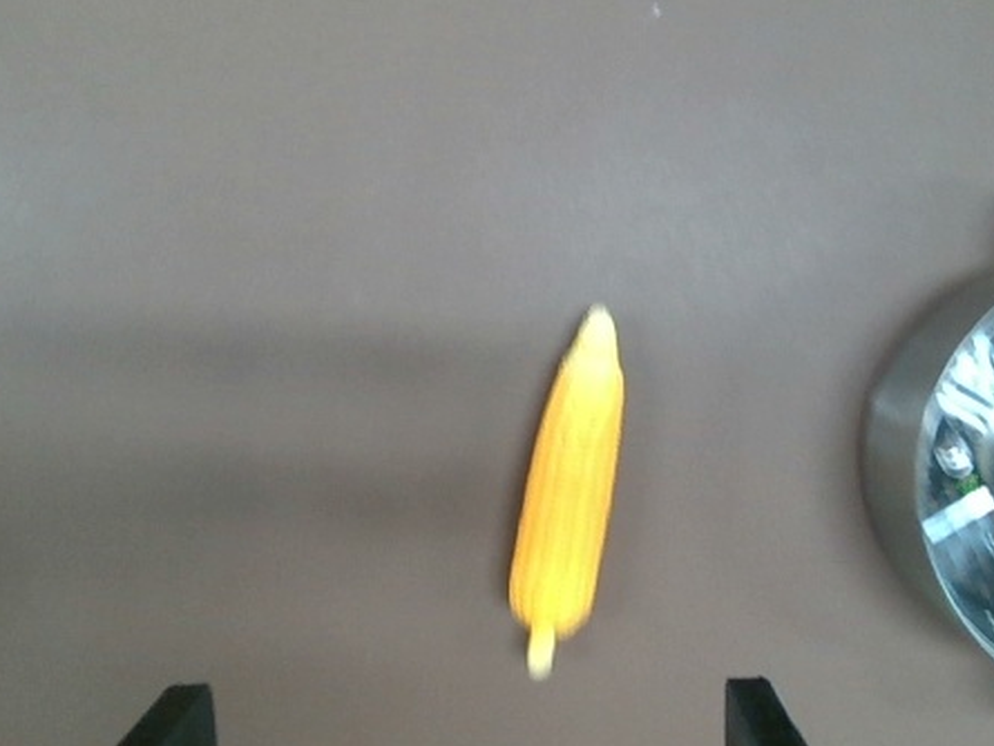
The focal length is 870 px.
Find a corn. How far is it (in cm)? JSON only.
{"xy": [577, 443], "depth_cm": 46.4}
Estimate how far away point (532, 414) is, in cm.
50.3
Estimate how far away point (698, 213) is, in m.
0.488
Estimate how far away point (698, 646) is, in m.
0.519
